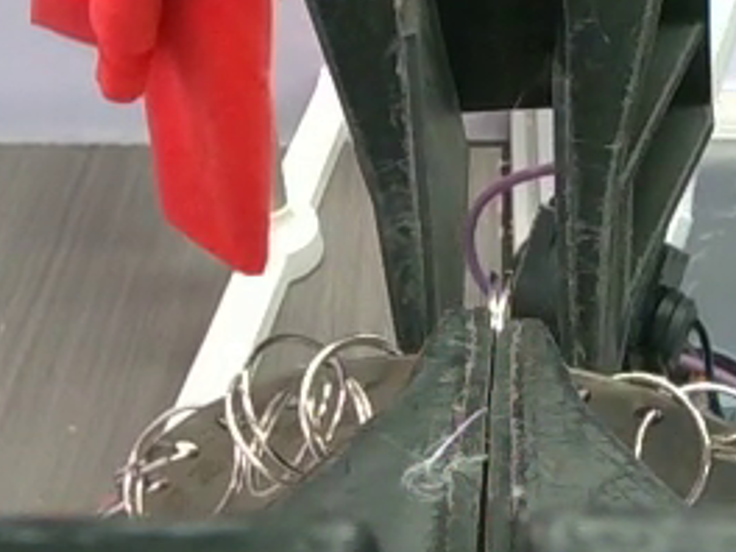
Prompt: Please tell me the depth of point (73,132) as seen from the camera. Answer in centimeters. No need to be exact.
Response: Roughly 89 cm from the viewpoint.

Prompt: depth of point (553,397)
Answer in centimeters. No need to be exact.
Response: Approximately 11 cm.

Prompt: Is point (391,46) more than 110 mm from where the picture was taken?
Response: yep

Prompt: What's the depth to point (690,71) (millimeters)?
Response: About 205 mm from the camera.

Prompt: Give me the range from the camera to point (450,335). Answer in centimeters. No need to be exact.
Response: Close to 14 cm.

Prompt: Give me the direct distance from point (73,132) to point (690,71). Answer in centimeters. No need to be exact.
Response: About 74 cm.

